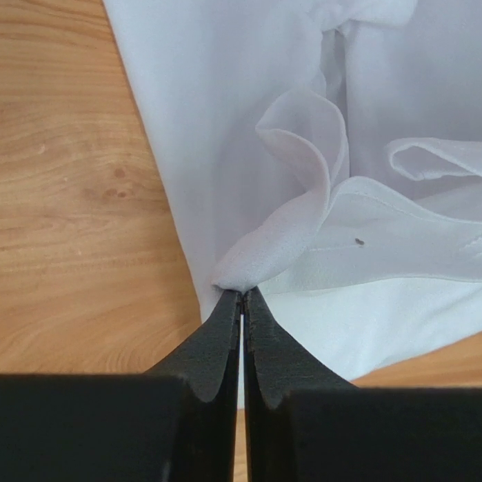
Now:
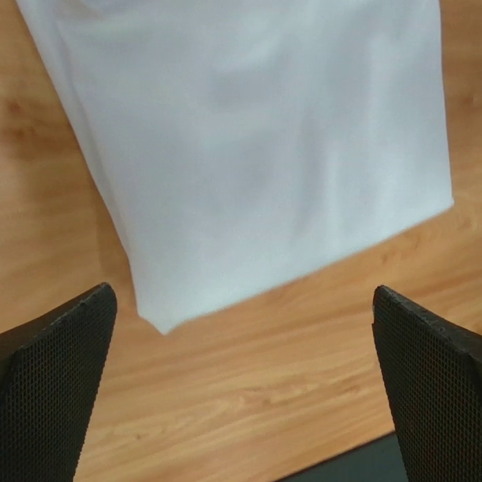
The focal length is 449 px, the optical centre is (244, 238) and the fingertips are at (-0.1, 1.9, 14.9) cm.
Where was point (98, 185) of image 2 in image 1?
[181, 241]
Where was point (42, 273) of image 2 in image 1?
[126, 314]
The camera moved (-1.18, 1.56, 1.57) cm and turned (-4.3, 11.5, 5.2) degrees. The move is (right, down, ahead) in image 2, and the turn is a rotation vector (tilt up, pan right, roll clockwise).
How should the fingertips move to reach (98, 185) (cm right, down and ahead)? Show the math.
Match in image 1: (181, 241)
Lens distortion: small
With the camera's turn undone = (181, 241) rotated by (4.3, -11.5, -5.2) degrees = (84, 217)
Shift in y = 217 − 185 = 32 px
Pixels from centre = 217 − 238 = -21 px
Depth = (focal length × move down − pixels from centre × move ahead) ÷ shift = (449 × 1.56 − (-21) × 1.57) ÷ 32 = (700.44 − (-32.97)) ÷ 32 = 733.41 ÷ 32 = 22.9 cm
Right of the camera = (x − centre x) × depth ÷ focal length = (98 − 244) × 22.9 ÷ 449 = -7.4 cm
Down from the camera = (y − centre y) × depth ÷ focal length = (185 − 238) × 22.9 ÷ 449 = -2.7 cm
From the fingertips = (right, down, depth) − fingertips = (-7.4, -2.7, 22.9) − (-0.1, 1.9, 14.9) = (-7.3, -4.6, 8.0) cm
Would the fingertips close on that exact spot? no
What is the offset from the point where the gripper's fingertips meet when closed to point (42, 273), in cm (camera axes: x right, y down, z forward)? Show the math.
Match in image 1: (126, 314)
Lens distortion: small
With the camera's turn undone = (126, 314) rotated by (4.3, -11.5, -5.2) degrees = (32, 299)
Shift in y = 299 − 273 = 26 px
Pixels from centre = 299 − 238 = 61 px
Depth = (focal length × move down − pixels from centre × move ahead) ÷ shift = (449 × 1.56 − 61 × 1.57) ÷ 26 = (700.44 − 95.77) ÷ 26 = 604.67 ÷ 26 = 23.3 cm
Right of the camera = (x − centre x) × depth ÷ focal length = (42 − 244) × 23.3 ÷ 449 = -10.5 cm
Down from the camera = (y − centre y) × depth ÷ focal length = (273 − 238) × 23.3 ÷ 449 = 1.8 cm
From the fingertips = (right, down, depth) − fingertips = (-10.5, 1.8, 23.3) − (-0.1, 1.9, 14.9) = (-10.4, -0.1, 8.4) cm
Would the fingertips close on that exact spot? no
